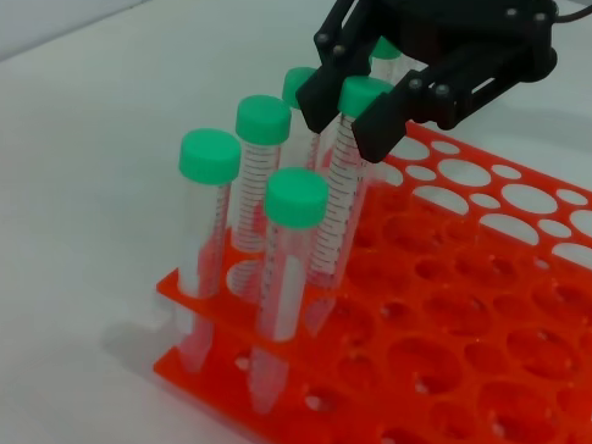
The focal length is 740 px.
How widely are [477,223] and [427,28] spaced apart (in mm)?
140

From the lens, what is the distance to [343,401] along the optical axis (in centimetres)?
30.6

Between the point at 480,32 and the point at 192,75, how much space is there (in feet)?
1.059

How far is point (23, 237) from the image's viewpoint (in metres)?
0.370

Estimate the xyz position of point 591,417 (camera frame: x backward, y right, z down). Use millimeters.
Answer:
(-274, 108, 72)

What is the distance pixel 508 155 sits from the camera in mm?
522

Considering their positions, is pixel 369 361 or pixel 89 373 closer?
pixel 369 361

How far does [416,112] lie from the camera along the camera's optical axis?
0.254 m

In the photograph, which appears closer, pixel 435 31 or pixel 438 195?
pixel 435 31

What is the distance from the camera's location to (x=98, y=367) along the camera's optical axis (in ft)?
1.024

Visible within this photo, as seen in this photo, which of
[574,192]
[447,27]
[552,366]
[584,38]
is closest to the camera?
[447,27]

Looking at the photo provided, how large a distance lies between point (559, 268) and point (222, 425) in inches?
6.81

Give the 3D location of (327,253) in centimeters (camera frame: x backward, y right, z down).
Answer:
(-30.0, 1.3, 1.3)

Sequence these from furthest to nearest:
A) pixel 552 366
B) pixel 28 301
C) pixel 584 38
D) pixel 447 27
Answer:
1. pixel 584 38
2. pixel 28 301
3. pixel 552 366
4. pixel 447 27

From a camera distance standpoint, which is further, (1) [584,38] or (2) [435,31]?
(1) [584,38]

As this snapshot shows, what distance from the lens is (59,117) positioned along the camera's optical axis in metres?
0.465

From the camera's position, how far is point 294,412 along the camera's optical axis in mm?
296

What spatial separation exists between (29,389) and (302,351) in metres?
0.114

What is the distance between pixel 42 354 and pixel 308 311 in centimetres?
11.4

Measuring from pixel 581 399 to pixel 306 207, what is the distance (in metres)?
0.133

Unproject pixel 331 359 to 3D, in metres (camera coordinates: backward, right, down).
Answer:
(-0.262, 0.012, 0.049)

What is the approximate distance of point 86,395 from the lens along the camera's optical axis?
300mm

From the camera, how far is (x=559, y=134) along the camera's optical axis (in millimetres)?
561
